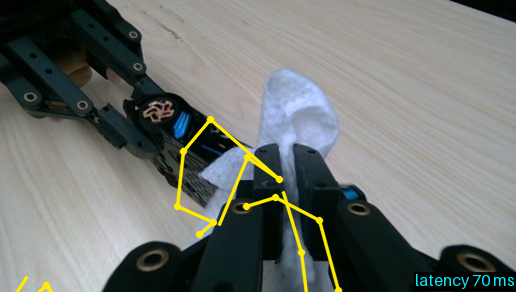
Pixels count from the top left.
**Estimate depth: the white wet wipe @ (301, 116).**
15.2 cm

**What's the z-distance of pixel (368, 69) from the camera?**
27.2 cm

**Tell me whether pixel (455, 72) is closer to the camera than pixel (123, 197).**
No

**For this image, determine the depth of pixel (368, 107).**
23.8 cm

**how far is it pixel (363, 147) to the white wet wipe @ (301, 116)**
8.5 cm

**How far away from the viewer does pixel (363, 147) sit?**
21.0 cm

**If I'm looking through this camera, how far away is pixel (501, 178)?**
19.4 cm

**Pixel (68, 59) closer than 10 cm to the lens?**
No

